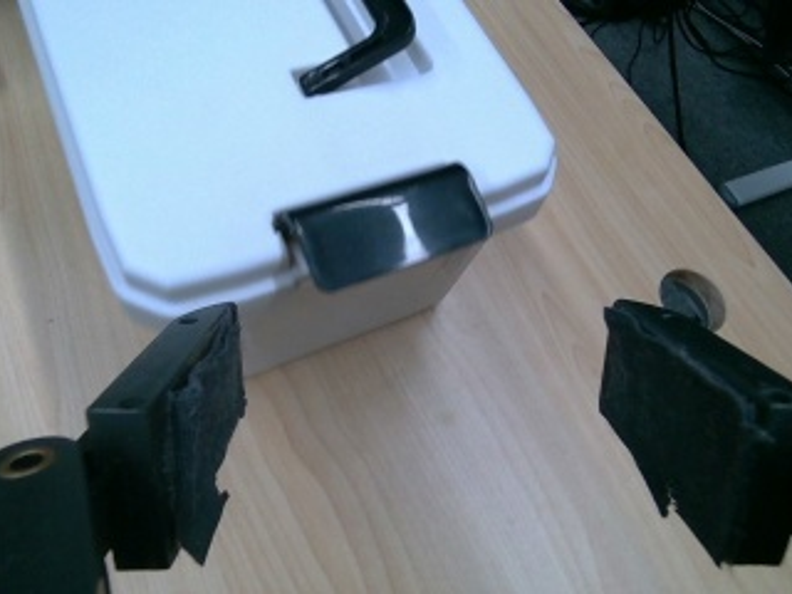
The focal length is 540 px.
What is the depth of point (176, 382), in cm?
7.3
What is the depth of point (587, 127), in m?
0.43
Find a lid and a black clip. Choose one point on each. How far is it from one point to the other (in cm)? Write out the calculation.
Lid: pixel (209, 122), depth: about 20.2 cm
Black clip: pixel (384, 226), depth: about 18.7 cm
Difference across the image: about 7.8 cm
Depth difference = 20.2 - 18.7 = 1.5 cm
Total distance = sqrt(difference across the image^2 + depth difference^2) = sqrt(7.8^2 + 1.5^2) = 7.9 cm
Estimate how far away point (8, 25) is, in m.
0.38
